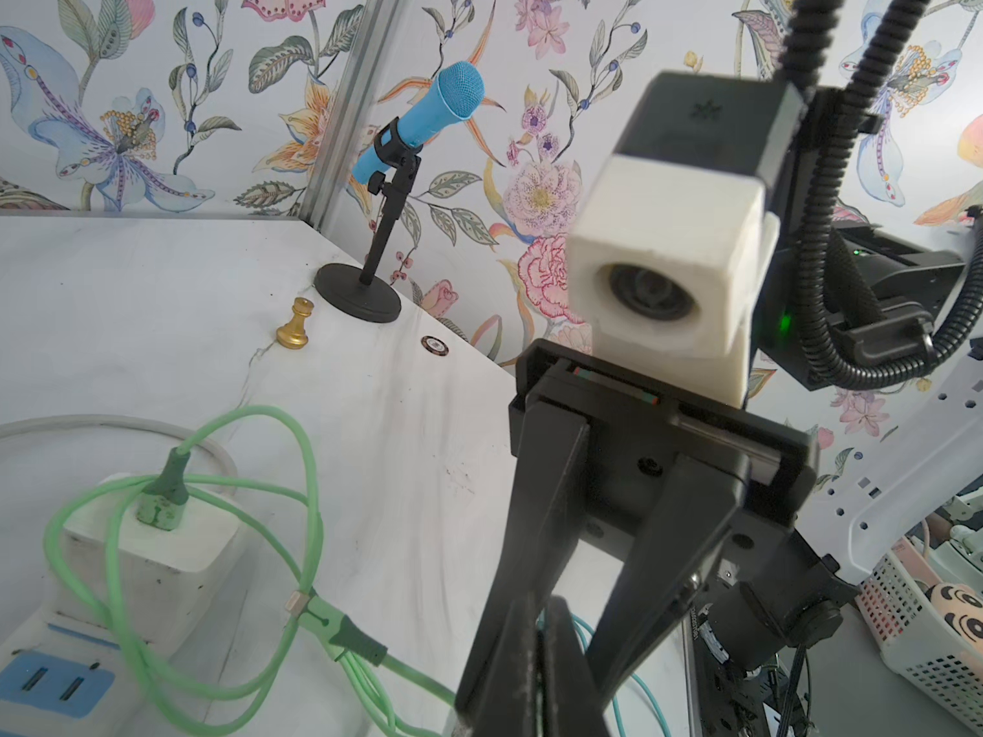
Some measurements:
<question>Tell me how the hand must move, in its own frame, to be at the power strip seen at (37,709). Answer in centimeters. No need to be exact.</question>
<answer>19 cm to the left, 9 cm down and 3 cm forward</answer>
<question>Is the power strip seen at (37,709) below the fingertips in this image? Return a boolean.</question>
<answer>true</answer>
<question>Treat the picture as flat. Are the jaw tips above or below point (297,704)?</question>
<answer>above</answer>
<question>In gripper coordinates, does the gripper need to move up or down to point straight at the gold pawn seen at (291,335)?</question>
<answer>down</answer>
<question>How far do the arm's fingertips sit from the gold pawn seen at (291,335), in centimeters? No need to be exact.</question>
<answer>43 cm</answer>
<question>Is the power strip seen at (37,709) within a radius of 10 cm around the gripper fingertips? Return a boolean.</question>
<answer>false</answer>
